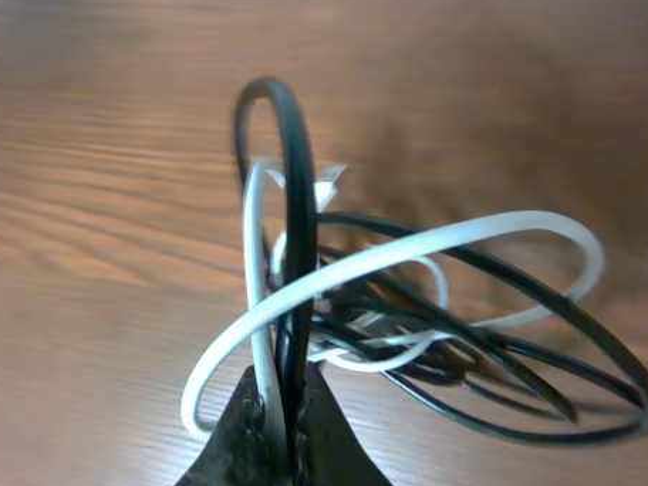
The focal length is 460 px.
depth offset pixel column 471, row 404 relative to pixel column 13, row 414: -1.9 inches
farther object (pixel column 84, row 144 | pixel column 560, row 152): pixel column 84, row 144
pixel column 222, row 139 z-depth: 11.5 inches
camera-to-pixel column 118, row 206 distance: 11.8 inches
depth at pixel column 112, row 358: 11.2 inches
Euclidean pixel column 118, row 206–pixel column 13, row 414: 6.4 inches
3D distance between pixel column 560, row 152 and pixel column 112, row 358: 11.3 inches
